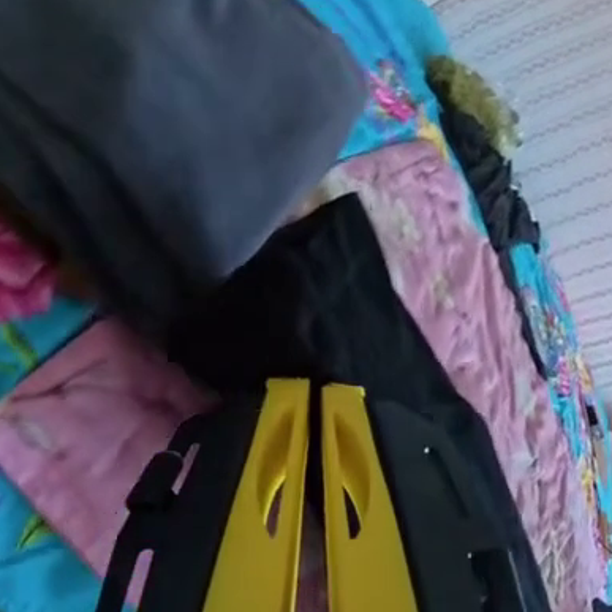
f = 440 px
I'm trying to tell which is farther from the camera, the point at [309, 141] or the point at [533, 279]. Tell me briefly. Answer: The point at [533, 279] is further away.
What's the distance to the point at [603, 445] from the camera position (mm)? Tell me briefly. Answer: Roughly 1890 mm from the viewpoint.
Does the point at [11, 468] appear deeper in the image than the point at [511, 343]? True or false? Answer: False
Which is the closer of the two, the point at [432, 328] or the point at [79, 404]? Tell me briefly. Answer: The point at [79, 404] is nearer.
